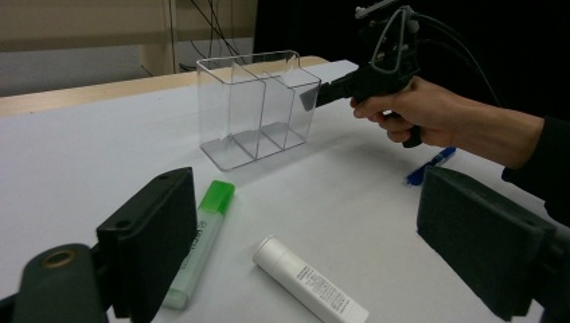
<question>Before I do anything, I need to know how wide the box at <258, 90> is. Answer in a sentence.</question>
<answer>The estimated width of the box at <258, 90> is 5.2 in.</answer>
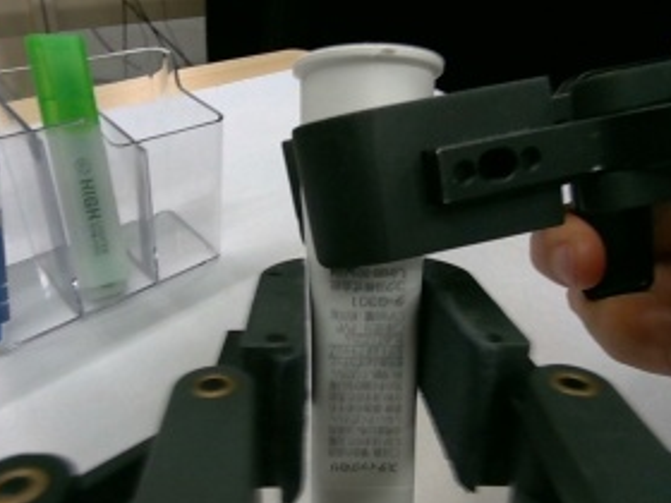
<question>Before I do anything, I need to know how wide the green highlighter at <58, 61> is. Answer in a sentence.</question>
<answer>The estimated width of the green highlighter at <58, 61> is 0.8 in.</answer>
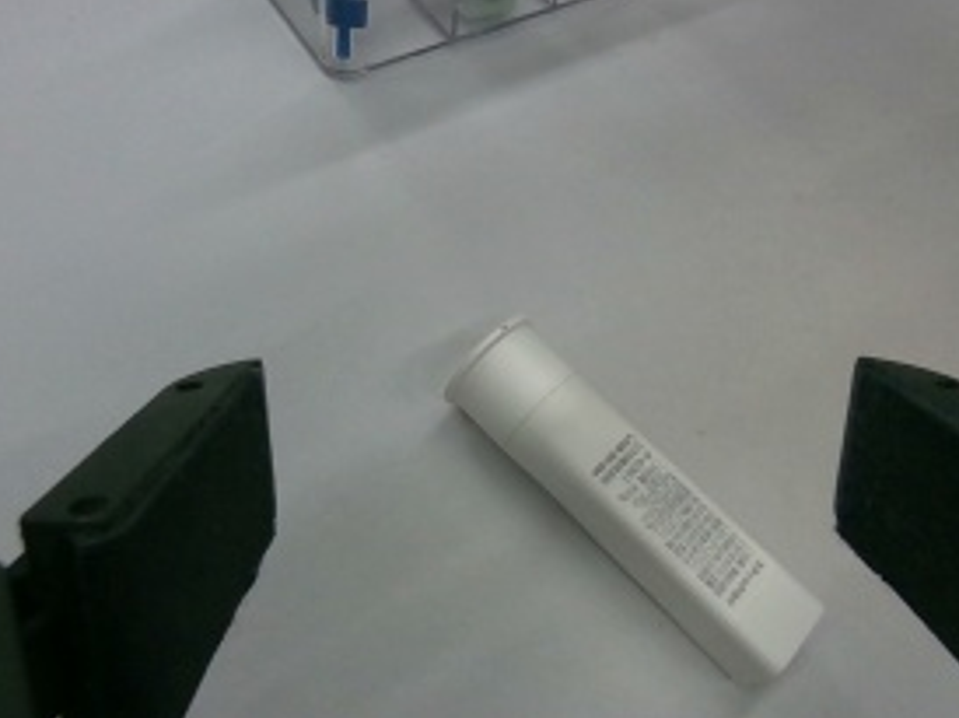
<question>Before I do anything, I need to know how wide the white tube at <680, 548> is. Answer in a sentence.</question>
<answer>The estimated width of the white tube at <680, 548> is 0.9 in.</answer>
